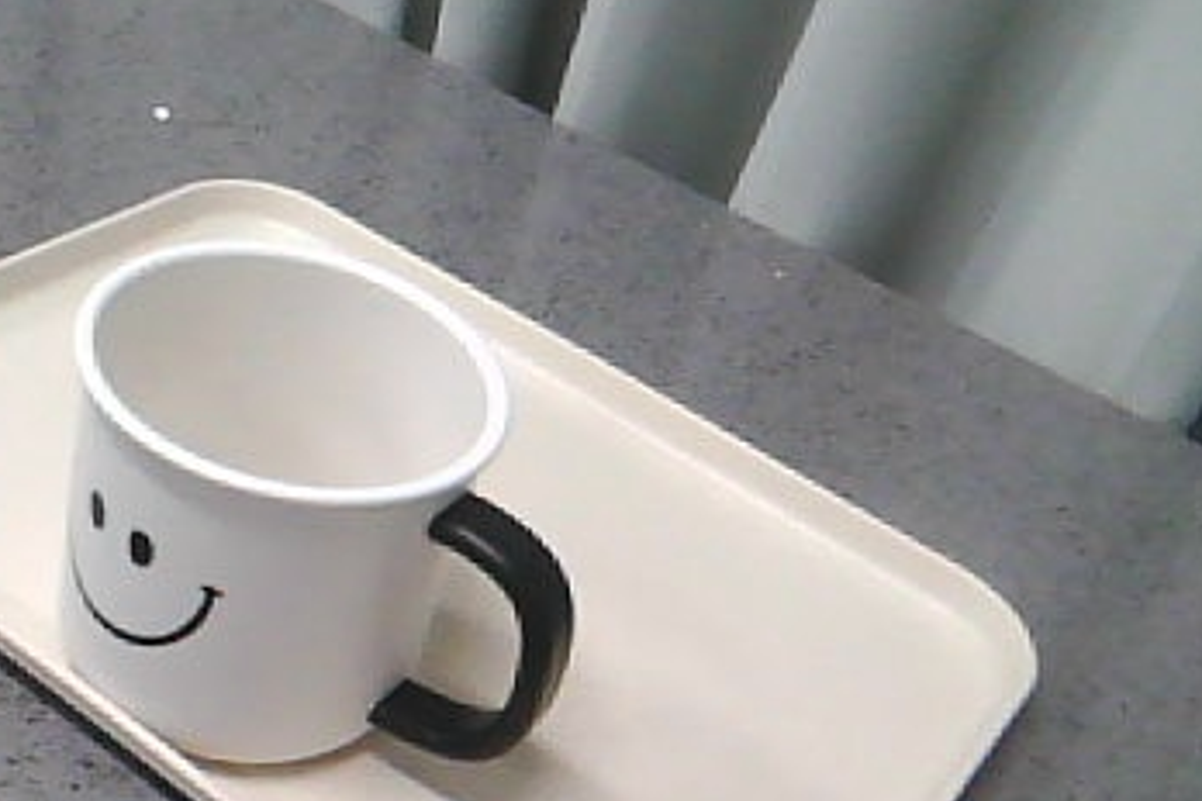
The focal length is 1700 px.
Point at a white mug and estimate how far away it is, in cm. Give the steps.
Location: (291, 412)
Opposite edges: (317, 253), (317, 750)
Size in the image = 750 - 253 = 497 px
Real size ≈ 11.3 cm
Depth = focal length × real size / size in the image = 1700 × 11.3 / 497 = 38.7 cm
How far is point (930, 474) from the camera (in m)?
0.542
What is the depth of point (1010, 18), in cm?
59.8
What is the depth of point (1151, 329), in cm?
58.8
